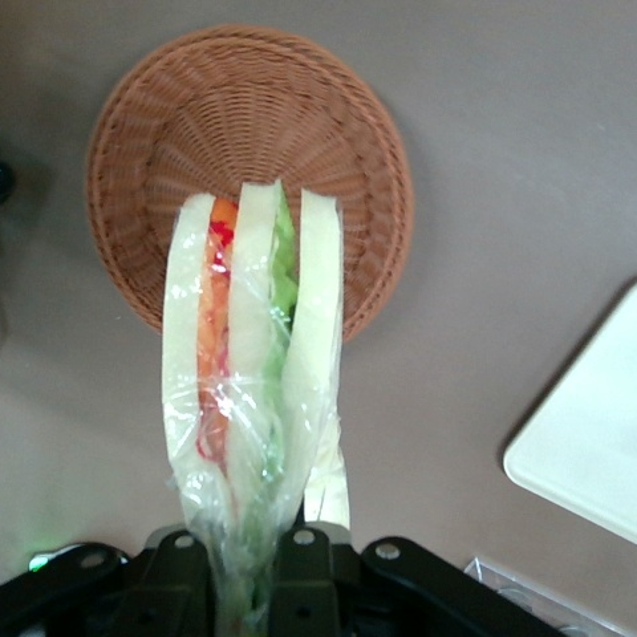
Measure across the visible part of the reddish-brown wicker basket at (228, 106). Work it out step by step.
True size ≈ 28.2 cm
Edges: (87, 170), (412, 189)
Size in pixels = √((412 - 87)² + (189 - 170)²) = 326 px
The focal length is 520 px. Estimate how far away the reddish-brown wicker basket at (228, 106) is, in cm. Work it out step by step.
Distance = focal length · true size / size in pixels = 520 · 28.2 / 326 = 45.0 cm
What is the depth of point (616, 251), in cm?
47.7
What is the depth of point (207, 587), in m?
0.10
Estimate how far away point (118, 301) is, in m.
0.56
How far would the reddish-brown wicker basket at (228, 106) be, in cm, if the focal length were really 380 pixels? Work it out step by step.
Distance = focal length · true size / size in pixels = 380 · 28.2 / 326 = 32.9 cm
